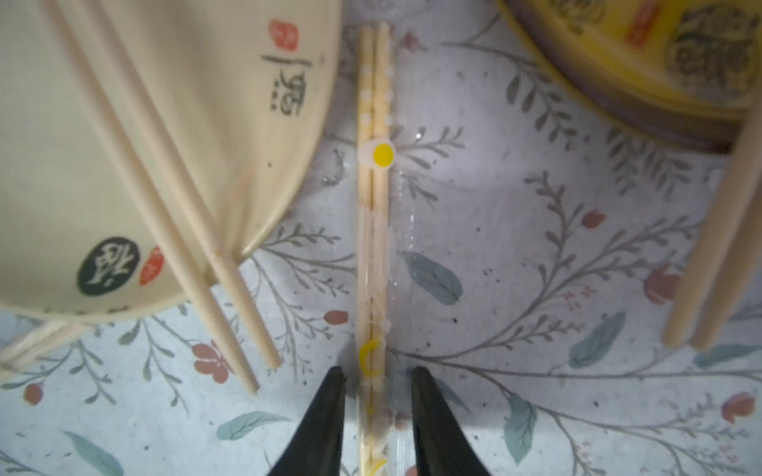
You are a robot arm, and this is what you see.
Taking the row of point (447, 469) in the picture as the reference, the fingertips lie above it.
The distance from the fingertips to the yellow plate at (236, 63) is 4 inches.
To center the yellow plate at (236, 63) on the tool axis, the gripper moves 2 inches to the left and 4 inches up.
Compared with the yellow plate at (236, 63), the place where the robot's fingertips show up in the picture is lower.
